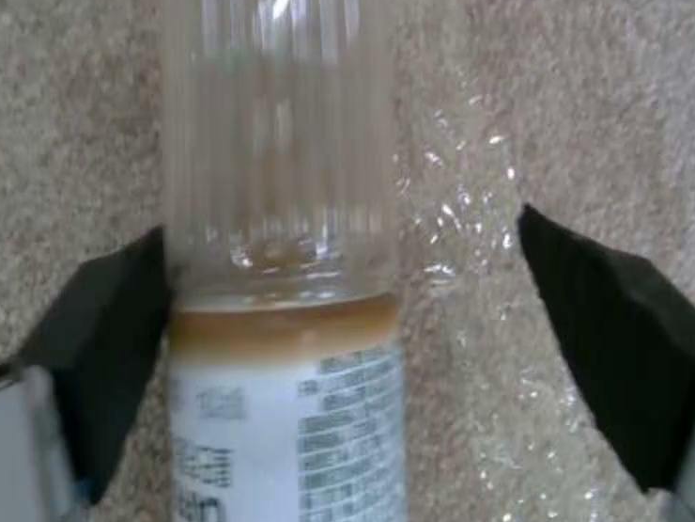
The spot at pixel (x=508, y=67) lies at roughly 16.5 cm from the camera.
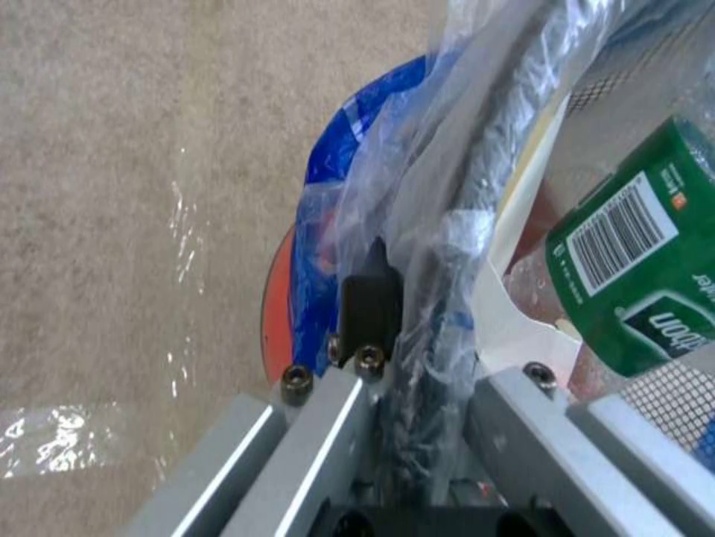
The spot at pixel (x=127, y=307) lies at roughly 37.6 cm from the camera.
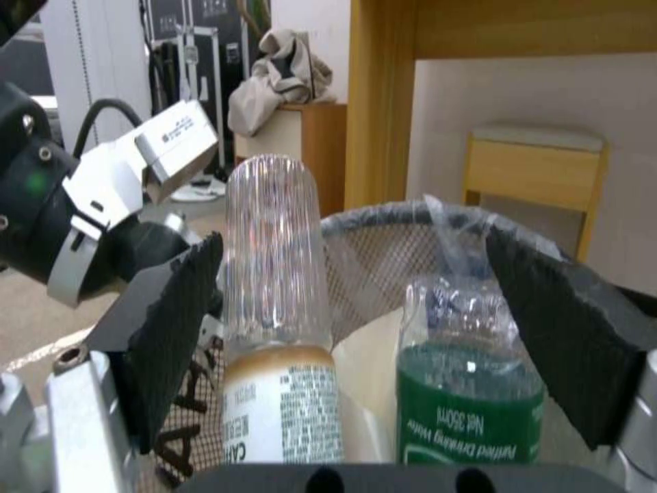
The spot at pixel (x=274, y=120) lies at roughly 116.3 cm from the camera.
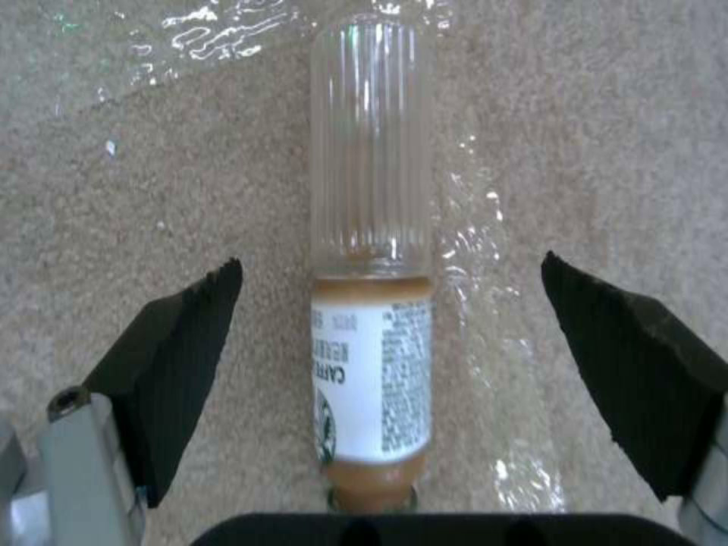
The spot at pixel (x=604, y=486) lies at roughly 23.7 cm from the camera.
